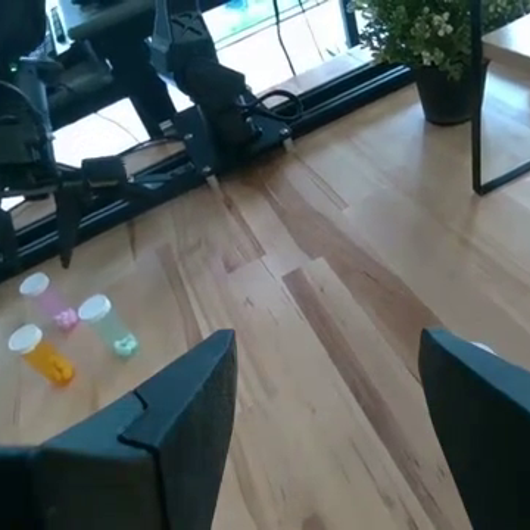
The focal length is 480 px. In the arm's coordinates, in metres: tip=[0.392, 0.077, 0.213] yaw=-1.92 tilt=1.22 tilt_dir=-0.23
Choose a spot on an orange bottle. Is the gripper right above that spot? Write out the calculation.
Orange bottle: at (31, 346)
Spot straight below the gripper: below the picture
Error right in the picture ≈ -0.287 m
Error up in the picture ≈ 0.182 m
Picture right, in the arm's axes = (cos(yaw), sin(yaw)) = (cos(-1.92), sin(-1.92)) = (-0.342, -0.940)
Picture up, in the arm's axes = (-sin(yaw), cos(yaw)) = (0.940, -0.342)
Move = error right * picture right + error up * picture up = -0.287 * (-0.342, -0.940) + 0.182 * (0.940, -0.342) = (0.269, 0.208) m
New position = tip + move = (0.392, 0.077) + (0.269, 0.208) = (0.661, 0.285) m
Length of the move = sqrt(0.269^2 + 0.208^2) = 0.340 m
Lined up (within 0.02 m)? 0.340 >= 0.02, so no
